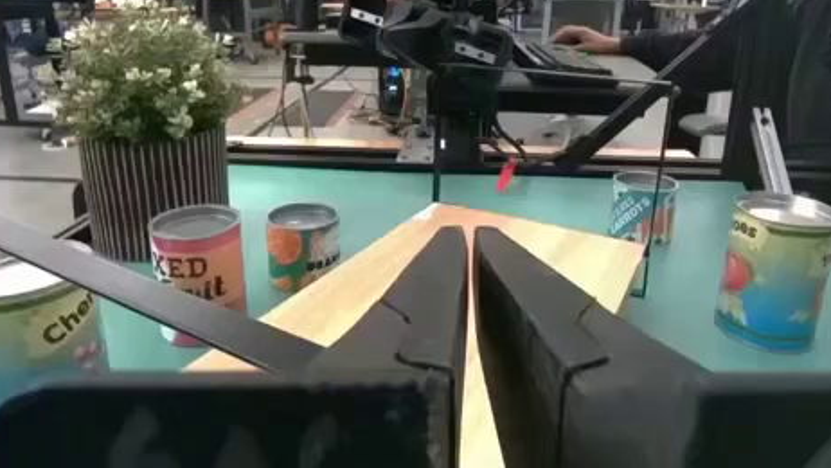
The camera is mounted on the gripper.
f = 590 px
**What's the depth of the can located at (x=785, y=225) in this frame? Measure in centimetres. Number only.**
39.0

